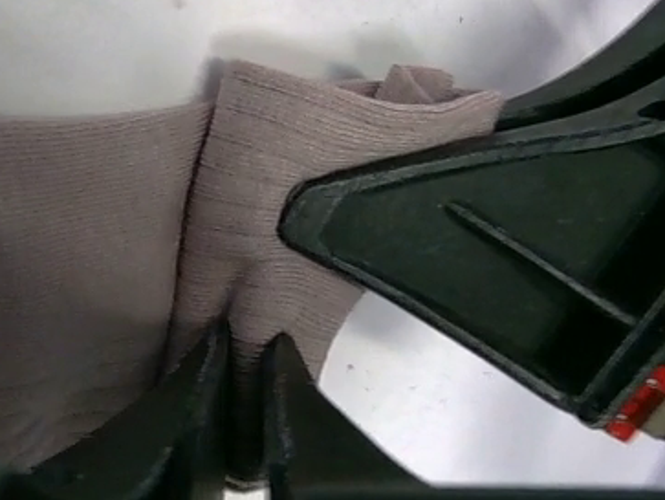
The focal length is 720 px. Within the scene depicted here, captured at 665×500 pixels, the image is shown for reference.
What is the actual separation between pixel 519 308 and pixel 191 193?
76 millimetres

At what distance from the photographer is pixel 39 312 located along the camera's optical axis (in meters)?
0.13

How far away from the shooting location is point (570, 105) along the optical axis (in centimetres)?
16.7

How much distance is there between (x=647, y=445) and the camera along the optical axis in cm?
61.5

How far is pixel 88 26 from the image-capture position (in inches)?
4.80

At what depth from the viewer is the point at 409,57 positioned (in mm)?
190

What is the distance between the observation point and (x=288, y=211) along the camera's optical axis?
0.478 feet

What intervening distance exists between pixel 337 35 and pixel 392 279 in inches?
2.31

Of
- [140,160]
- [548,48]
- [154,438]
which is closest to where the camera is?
[154,438]

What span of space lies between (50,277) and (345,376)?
0.381 ft

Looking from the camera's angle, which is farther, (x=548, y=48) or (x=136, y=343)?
(x=548, y=48)

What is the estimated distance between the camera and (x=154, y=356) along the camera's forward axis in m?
0.16

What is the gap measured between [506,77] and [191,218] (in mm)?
125

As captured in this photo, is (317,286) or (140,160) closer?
(140,160)

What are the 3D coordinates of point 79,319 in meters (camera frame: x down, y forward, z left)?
(0.014, 0.140, 0.051)

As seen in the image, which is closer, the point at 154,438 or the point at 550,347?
the point at 154,438

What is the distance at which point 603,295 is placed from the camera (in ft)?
0.52

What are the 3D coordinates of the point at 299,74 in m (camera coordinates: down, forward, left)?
(-0.040, 0.163, 0.008)

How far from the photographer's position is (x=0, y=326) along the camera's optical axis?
5.03 inches

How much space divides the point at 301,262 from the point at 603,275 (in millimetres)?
66

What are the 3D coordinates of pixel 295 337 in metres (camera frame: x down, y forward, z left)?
(0.019, 0.156, 0.008)

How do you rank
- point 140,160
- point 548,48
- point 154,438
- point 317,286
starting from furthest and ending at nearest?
point 548,48, point 317,286, point 140,160, point 154,438
